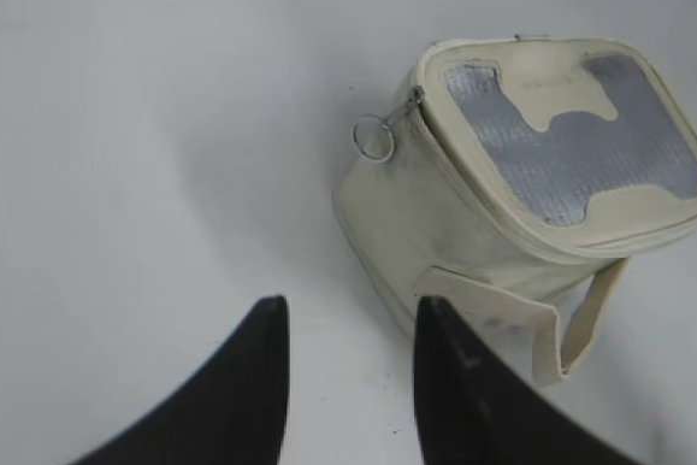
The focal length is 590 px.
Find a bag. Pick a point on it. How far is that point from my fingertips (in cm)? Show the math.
Where the fingertips would meet: pixel (353, 355), depth ≈ 12.0 cm
Bag: pixel (527, 163), depth ≈ 32.4 cm
Forward = object depth - fingertip depth = 32.4 - 12.0 = 20.4 cm
Right of the fingertips ≈ 10.0 cm
Down from the fingertips ≈ -4.5 cm
Straight-line distance = sqrt(forward^2 + right^2 + down^2) = sqrt(20.4^2 + 10.0^2 + (-4.5)^2) = 23.2 cm
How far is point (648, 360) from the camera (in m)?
0.451
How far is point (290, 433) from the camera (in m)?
0.341
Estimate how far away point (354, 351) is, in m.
0.381
